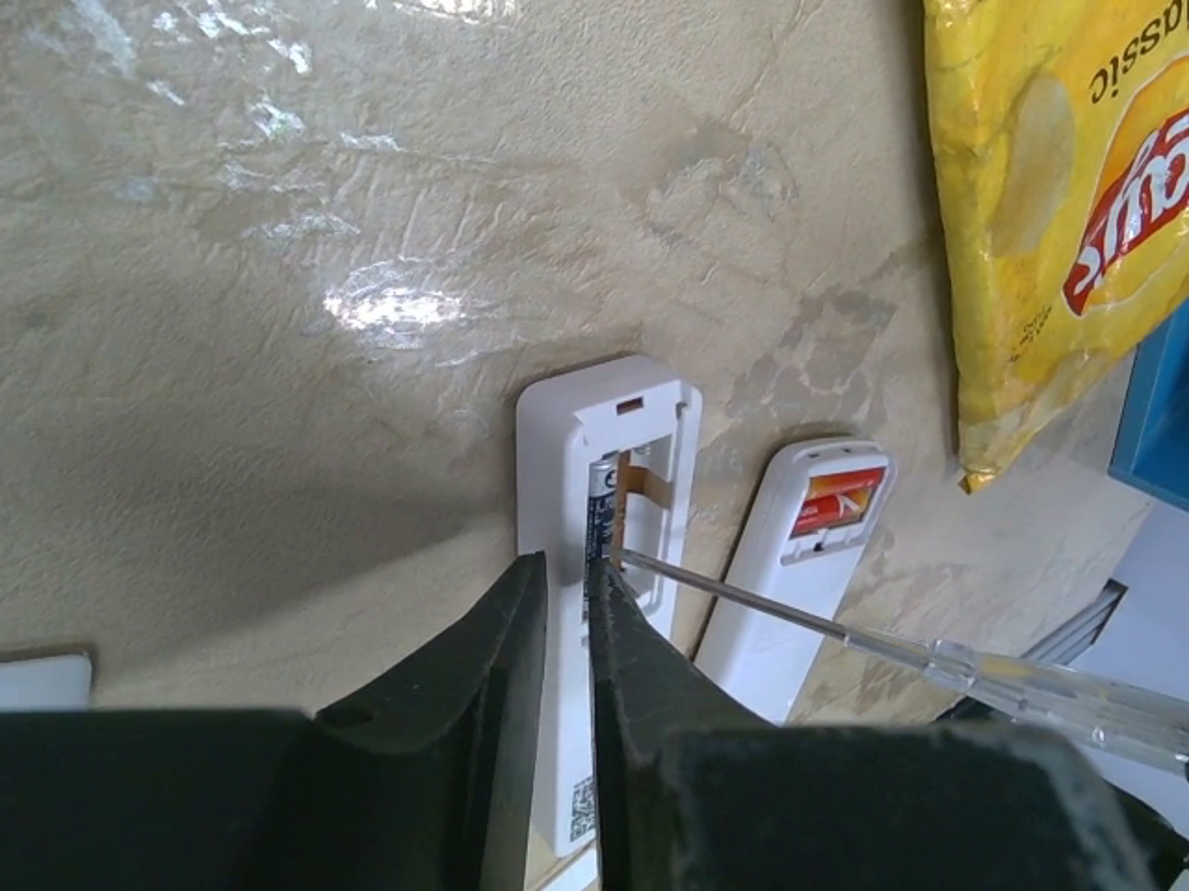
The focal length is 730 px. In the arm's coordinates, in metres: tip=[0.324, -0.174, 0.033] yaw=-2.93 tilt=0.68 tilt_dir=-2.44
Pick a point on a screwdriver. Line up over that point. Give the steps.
Screwdriver: pixel (1121, 719)
Going straight down, the gripper lands at: (559, 564)
Offset right in the image ≈ 0.051 m
Offset up in the image ≈ 0.002 m
Image right, in the arm's axes = (cos(yaw), sin(yaw)) = (cos(-2.93), sin(-2.93)) = (-0.978, -0.210)
Image up, in the arm's axes = (-sin(yaw), cos(yaw)) = (0.210, -0.978)
Move = offset right × image right + offset up × image up = 0.051 × (-0.978, -0.210) + 0.002 × (0.210, -0.978) = (-0.049, -0.013) m
Goal = tip + move = (0.324, -0.174) + (-0.049, -0.013) = (0.275, -0.187) m
Distance to move = √((-0.049)² + (-0.013)²) = 0.051 m
Lined up already (within 0.02 m)? 0.051 ≥ 0.02, so no
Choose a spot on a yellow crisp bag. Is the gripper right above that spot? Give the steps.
Yellow crisp bag: pixel (1059, 97)
Going straight down, the gripper lands at: (559, 564)
Offset right in the image ≈ 0.167 m
Offset up in the image ≈ 0.083 m
Image right, in the arm's axes = (cos(yaw), sin(yaw)) = (cos(-2.93), sin(-2.93)) = (-0.978, -0.210)
Image up, in the arm's axes = (-sin(yaw), cos(yaw)) = (0.210, -0.978)
Move = offset right × image right + offset up × image up = 0.167 × (-0.978, -0.210) + 0.083 × (0.210, -0.978) = (-0.146, -0.116) m
Goal = tip + move = (0.324, -0.174) + (-0.146, -0.116) = (0.178, -0.290) m
Distance to move = √((-0.146)² + (-0.116)²) = 0.186 m
Lined up (within 0.02 m)? 0.186 ≥ 0.02, so no
